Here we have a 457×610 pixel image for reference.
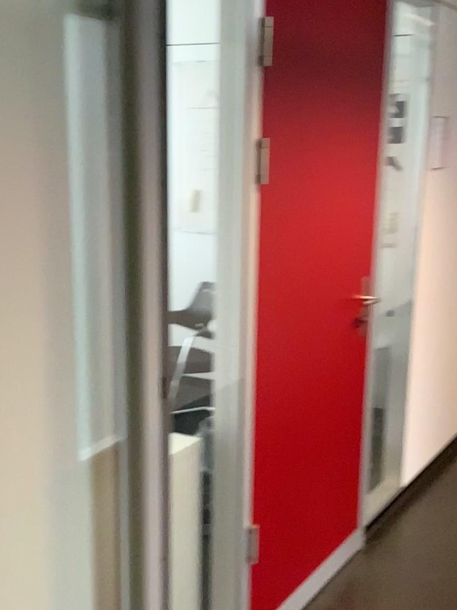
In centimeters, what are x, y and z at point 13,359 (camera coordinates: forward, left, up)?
(165, 41, -10)

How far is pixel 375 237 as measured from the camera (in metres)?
3.55

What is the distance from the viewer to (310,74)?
2.57 meters

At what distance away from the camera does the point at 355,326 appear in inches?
129

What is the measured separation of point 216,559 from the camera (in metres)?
2.50

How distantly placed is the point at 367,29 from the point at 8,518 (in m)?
2.11

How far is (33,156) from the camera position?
5.37 ft

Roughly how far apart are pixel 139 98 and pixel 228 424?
39.0 inches

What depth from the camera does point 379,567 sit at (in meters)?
3.31

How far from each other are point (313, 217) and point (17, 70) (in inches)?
50.2

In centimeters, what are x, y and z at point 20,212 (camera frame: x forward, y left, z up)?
(162, 38, 17)

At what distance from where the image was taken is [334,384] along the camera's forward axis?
323 cm

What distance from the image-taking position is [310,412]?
291cm

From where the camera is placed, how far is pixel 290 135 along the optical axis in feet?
8.30

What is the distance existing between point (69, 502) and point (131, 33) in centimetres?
97

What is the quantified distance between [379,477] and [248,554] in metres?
1.12

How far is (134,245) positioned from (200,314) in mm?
277

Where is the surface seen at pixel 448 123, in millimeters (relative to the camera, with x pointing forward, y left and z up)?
(3929, -985, 810)
